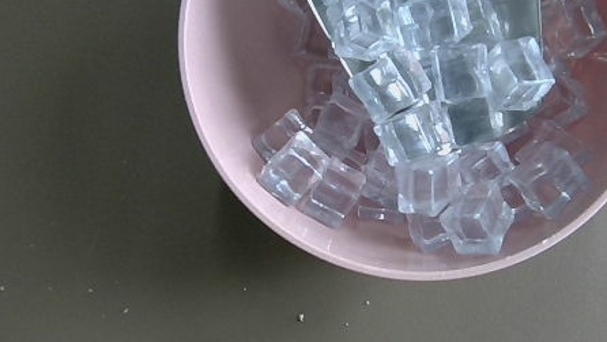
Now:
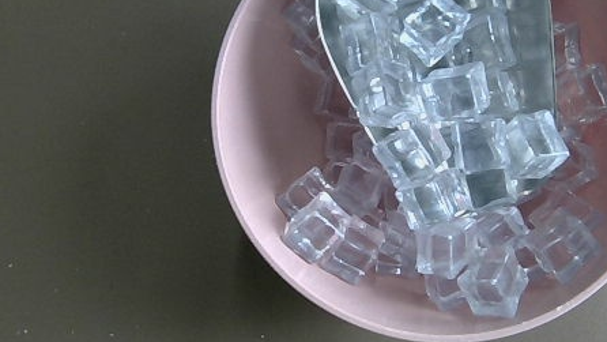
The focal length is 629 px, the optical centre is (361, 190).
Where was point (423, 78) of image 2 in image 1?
[401, 5]
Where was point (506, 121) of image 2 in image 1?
[489, 49]
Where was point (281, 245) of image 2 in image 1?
[258, 188]
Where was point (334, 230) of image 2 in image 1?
[312, 171]
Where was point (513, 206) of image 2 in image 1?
[498, 141]
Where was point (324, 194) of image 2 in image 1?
[302, 134]
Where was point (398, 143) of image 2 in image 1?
[375, 74]
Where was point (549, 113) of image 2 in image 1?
[534, 41]
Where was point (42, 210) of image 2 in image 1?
[15, 164]
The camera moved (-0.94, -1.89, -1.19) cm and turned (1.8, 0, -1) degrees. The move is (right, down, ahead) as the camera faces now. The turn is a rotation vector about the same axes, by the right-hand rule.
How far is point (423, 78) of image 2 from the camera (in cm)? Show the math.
Same point in image 1: (401, 5)
Lens distortion: small
With the camera's turn undone = (401, 5) rotated by (-1.8, 0, 1) degrees = (404, 27)
Disparity in y = 27 − 78 = -51 px
Pixels from centre = 27 − 190 = -163 px
Depth = (focal length × move down − pixels from centre × move ahead) / disparity = (629 × (-1.89) − (-163) × (-1.19)) / (-51) = (-1188.81 − 193.97) / (-51) = -1382.78 / (-51) = 27.1 cm
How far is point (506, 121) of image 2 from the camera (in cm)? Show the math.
Same point in image 1: (489, 49)
Lens distortion: small
With the camera's turn undone = (489, 49) rotated by (-1.8, 0, 1) degrees = (490, 72)
Disparity in y = 72 − 121 = -49 px
Pixels from centre = 72 − 190 = -118 px
Depth = (focal length × move down − pixels from centre × move ahead) / disparity = (629 × (-1.89) − (-118) × (-1.19)) / (-49) = (-1188.81 − 140.42) / (-49) = -1329.23 / (-49) = 27.1 cm
